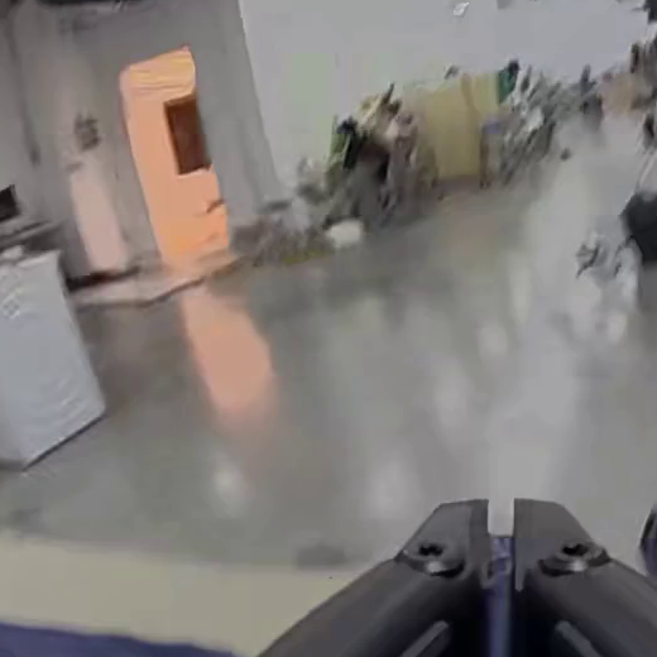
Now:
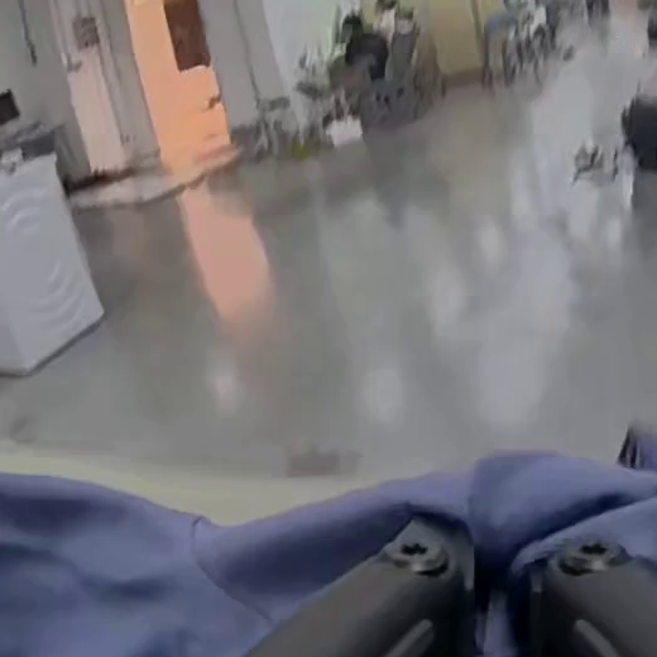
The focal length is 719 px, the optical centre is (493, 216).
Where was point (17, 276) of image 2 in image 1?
[18, 369]
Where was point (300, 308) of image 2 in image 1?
[303, 411]
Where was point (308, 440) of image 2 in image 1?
[316, 535]
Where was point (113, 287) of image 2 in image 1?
[115, 384]
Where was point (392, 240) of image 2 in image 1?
[395, 340]
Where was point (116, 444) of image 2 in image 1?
[116, 544]
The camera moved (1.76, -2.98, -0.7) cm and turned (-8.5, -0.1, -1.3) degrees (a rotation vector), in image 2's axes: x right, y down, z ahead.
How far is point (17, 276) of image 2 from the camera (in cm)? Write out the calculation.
In image 1: (18, 369)
Lens distortion: too large to triangulate
Depth by eye: about 273.1 cm
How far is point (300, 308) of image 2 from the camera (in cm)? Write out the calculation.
In image 1: (303, 411)
Lens distortion: too large to triangulate
Depth by eye: about 305.2 cm
